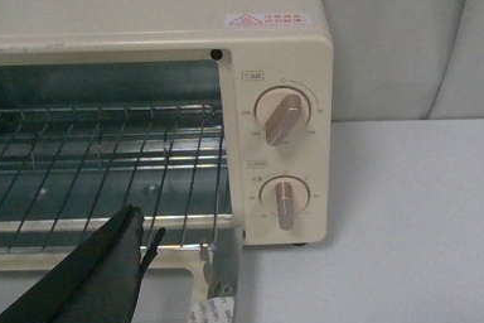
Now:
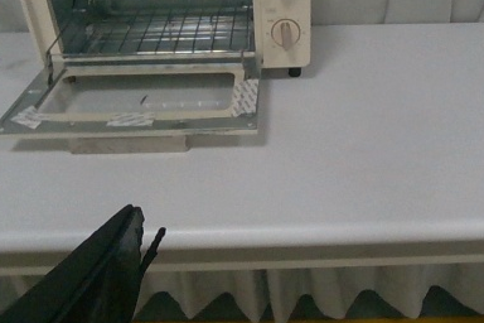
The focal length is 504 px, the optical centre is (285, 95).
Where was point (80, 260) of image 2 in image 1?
on the gripper
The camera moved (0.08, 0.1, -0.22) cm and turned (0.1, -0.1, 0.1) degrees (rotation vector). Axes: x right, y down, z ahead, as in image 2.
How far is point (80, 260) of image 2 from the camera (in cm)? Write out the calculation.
In image 1: it moves with the camera, so can't triangulate
Depth ~ 8.2 cm
